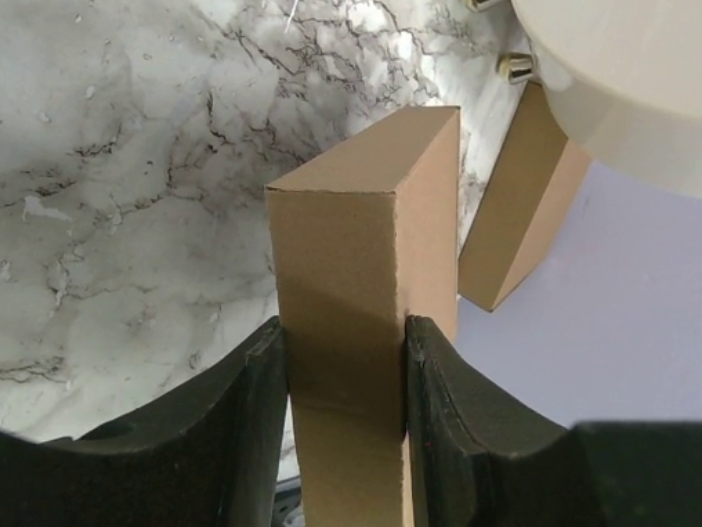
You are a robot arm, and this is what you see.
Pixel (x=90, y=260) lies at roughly 22.0 cm from the camera.
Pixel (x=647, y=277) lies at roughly 71.8 cm from the camera.
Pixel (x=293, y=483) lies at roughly 56.0 cm from the camera.
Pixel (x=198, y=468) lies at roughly 7.0 cm from the camera.
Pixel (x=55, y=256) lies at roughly 20.6 cm from the camera.
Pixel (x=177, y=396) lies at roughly 9.0 cm from the camera.
